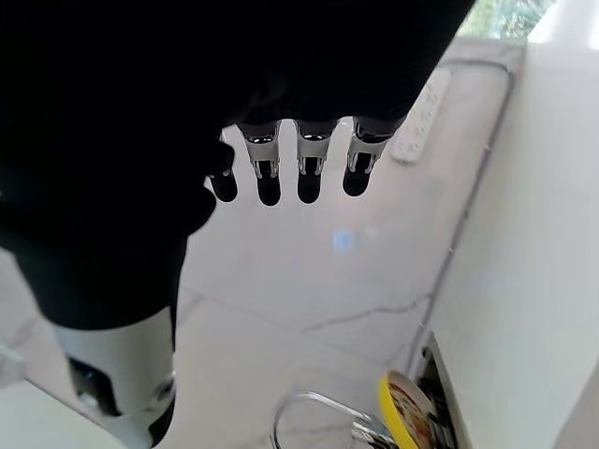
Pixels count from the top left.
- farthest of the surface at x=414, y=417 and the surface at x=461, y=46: The surface at x=461, y=46
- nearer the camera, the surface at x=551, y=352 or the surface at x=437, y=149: The surface at x=551, y=352
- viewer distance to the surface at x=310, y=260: 86 centimetres
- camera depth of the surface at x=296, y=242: 87 centimetres
